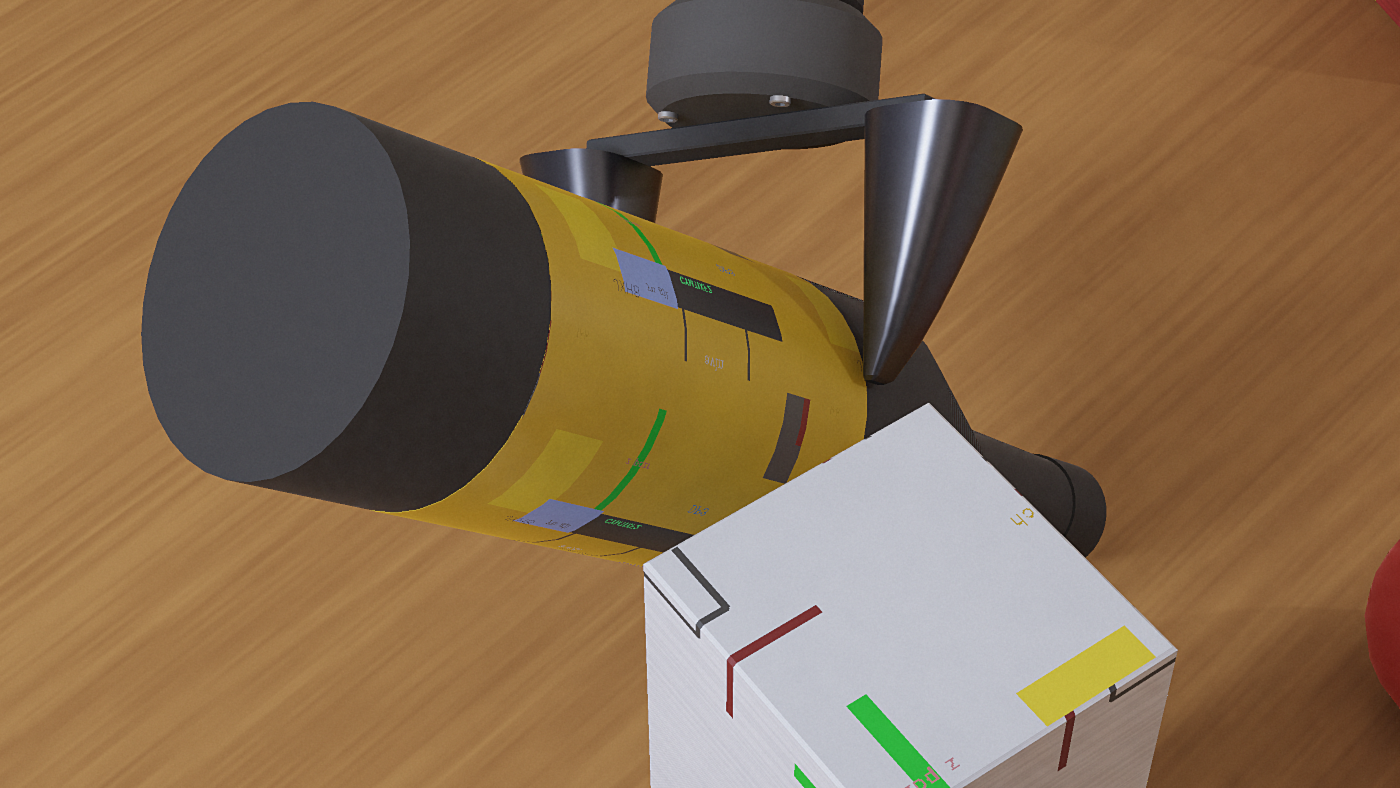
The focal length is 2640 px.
depth to the bottle near column 505, row 350:
0.514 meters
estimated depth of the spot at pixel column 475, row 138:
0.878 meters
farther from viewpoint the spot at pixel column 1051, row 748 vs the spot at pixel column 330, row 669:
the spot at pixel column 330, row 669
camera depth of the spot at pixel column 1309, row 192:
0.860 meters
the spot at pixel column 940, row 340 distance from viewpoint:
0.819 meters
distance the bottle near column 505, row 350 to the spot at pixel column 475, row 138:
0.373 meters
line length the spot at pixel column 940, row 340 to the spot at pixel column 1309, row 192:
0.139 meters
